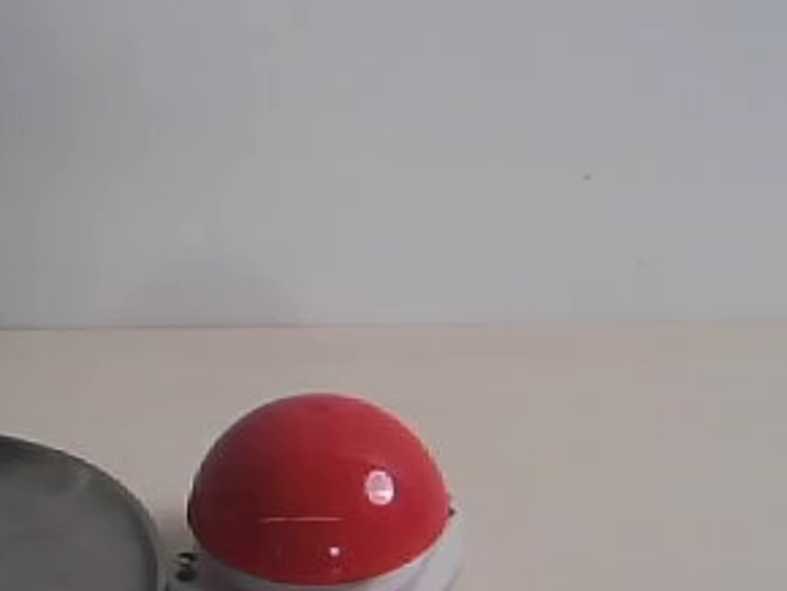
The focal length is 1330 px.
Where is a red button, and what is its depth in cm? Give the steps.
Location: (316, 492)
Opposite edges: (194, 489), (446, 489)
Apparent span = 446 - 194 = 252 px
Physical span: about 8.9 cm
Distance = focal length * physical span / apparent span = 1330 * 8.9 / 252 = 47.0 cm
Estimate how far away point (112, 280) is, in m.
0.727
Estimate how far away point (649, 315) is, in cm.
71.5
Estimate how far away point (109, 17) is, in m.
0.656
